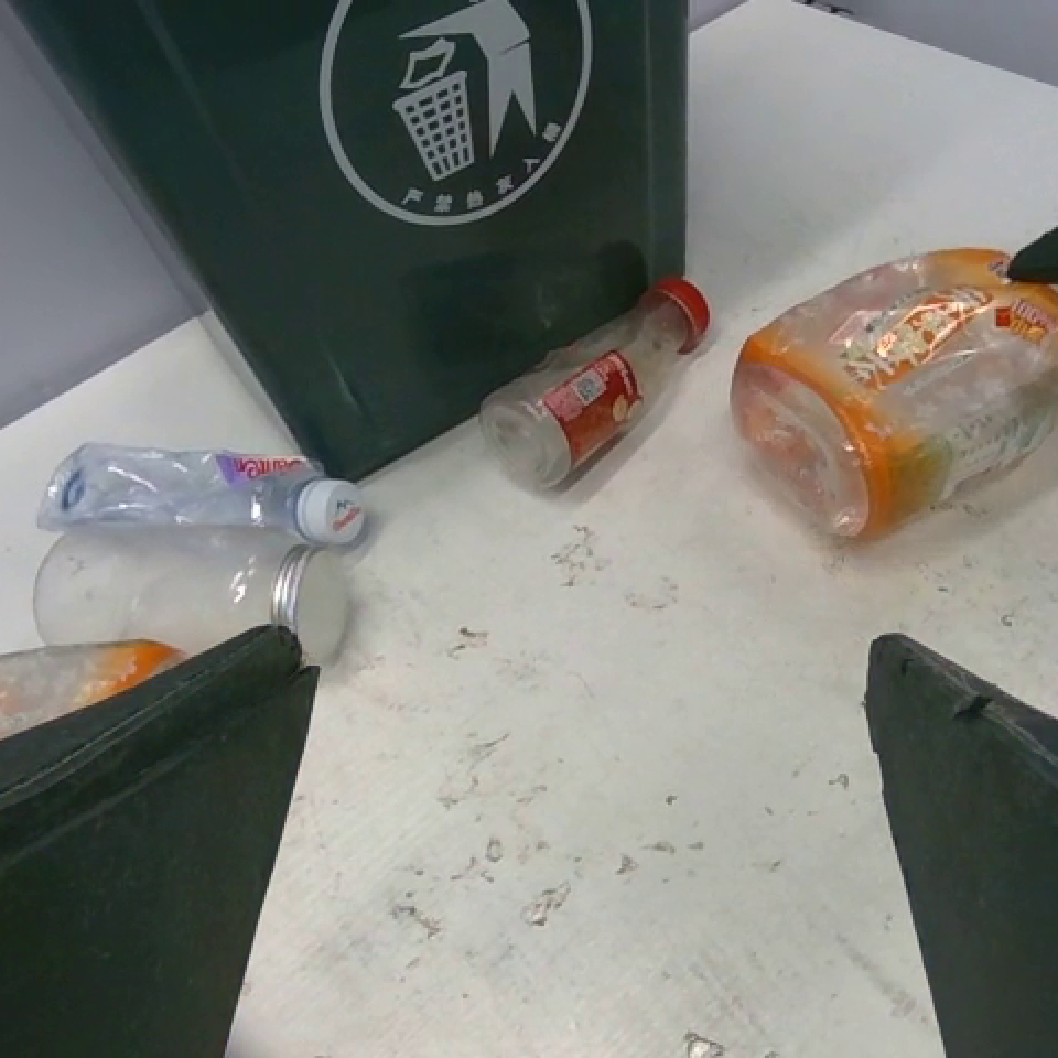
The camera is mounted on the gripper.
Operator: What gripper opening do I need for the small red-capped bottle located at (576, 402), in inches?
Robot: 2.0 in.
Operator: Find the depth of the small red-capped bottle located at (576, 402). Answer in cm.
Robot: 47.2 cm.
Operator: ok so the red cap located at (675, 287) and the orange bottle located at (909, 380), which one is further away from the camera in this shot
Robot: The red cap.
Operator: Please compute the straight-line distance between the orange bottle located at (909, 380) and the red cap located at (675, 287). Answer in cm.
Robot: 16.5 cm.
